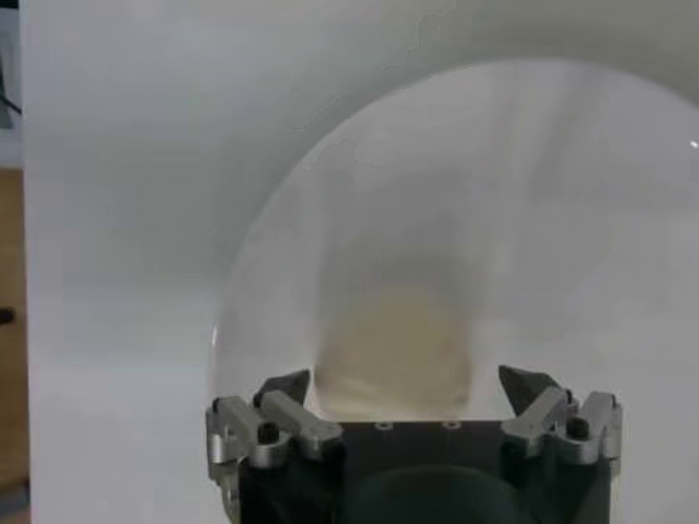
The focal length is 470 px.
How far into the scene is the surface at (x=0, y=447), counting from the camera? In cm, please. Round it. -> approximately 101 cm
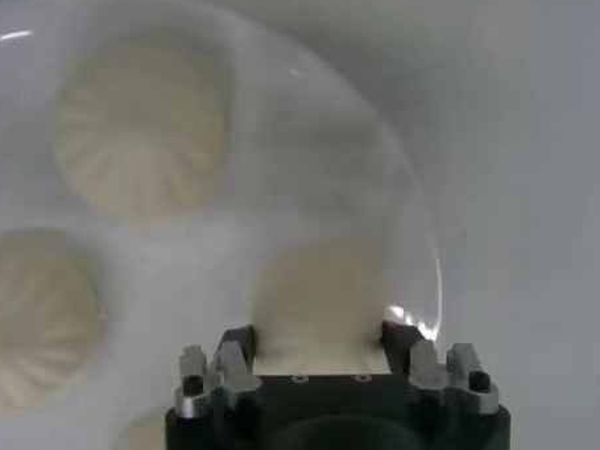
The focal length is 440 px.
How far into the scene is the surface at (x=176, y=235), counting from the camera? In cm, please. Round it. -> approximately 23 cm
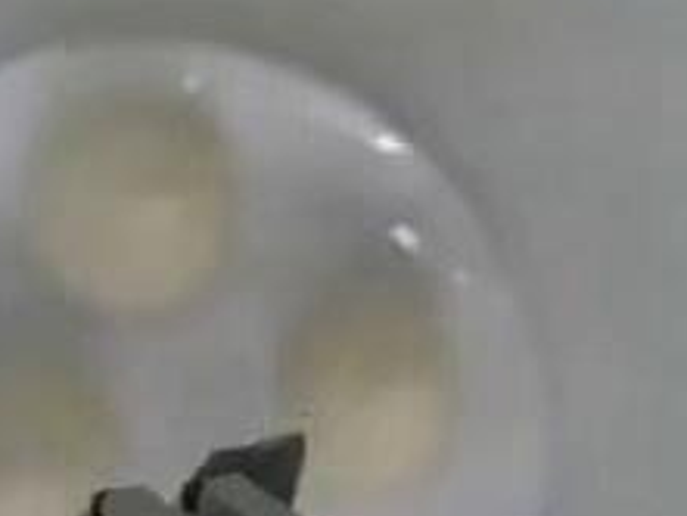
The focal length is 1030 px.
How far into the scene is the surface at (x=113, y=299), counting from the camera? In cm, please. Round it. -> approximately 42 cm
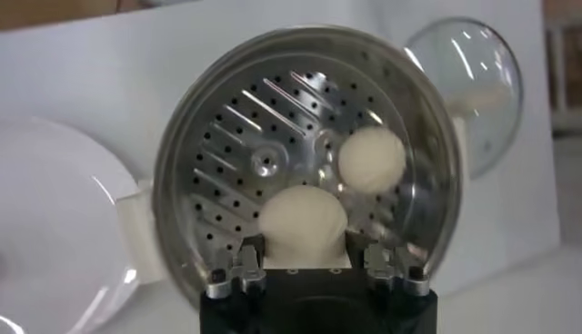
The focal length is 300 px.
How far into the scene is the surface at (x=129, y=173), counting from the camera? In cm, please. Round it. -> approximately 41 cm
